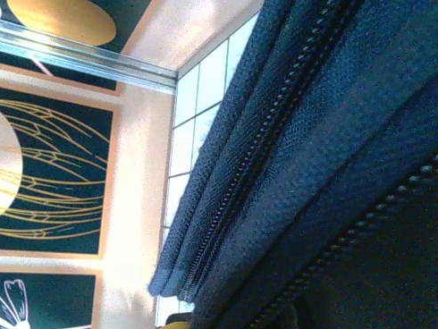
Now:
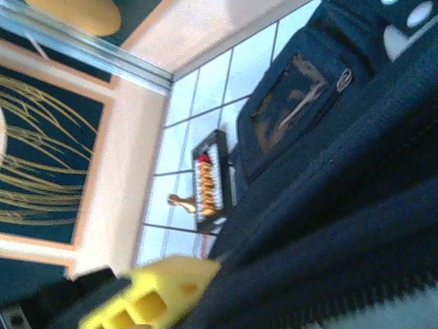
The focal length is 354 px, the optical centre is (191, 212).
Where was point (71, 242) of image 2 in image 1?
[96, 252]
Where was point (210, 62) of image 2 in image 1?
[209, 55]
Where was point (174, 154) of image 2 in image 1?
[185, 153]
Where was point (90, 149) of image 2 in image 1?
[104, 159]
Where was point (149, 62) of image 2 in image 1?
[151, 63]
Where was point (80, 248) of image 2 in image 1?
[106, 257]
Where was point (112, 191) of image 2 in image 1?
[130, 197]
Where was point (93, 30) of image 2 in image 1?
[91, 41]
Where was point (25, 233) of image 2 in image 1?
[51, 248]
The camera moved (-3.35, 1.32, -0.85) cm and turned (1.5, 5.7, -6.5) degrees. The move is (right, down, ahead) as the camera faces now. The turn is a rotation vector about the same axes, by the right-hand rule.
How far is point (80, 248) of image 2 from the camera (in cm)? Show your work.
In image 1: (106, 257)
Lens distortion: small
Without the rotation = (106, 257) rotated by (-1.5, -5.7, 6.5) degrees = (62, 256)
Shift in x = 62 - 80 = -18 px
Pixels from centre = 62 - 191 = -129 px
Depth = (focal length * move right - pixels from centre * move ahead) / shift = (354 * (-3.35) - (-129) * (-0.85)) / (-18) = (-1185.9 - 109.65) / (-18) = -1295.55 / (-18) = 72.0 cm
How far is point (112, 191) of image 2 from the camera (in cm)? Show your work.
In image 1: (130, 197)
Lens distortion: small
Without the rotation = (130, 197) rotated by (-1.5, -5.7, 6.5) degrees = (95, 197)
Shift in x = 95 - 112 = -17 px
Pixels from centre = 95 - 191 = -96 px
Depth = (focal length * move right - pixels from centre * move ahead) / shift = (354 * (-3.35) - (-96) * (-0.85)) / (-17) = (-1185.9 - 81.6) / (-17) = -1267.5 / (-17) = 74.6 cm
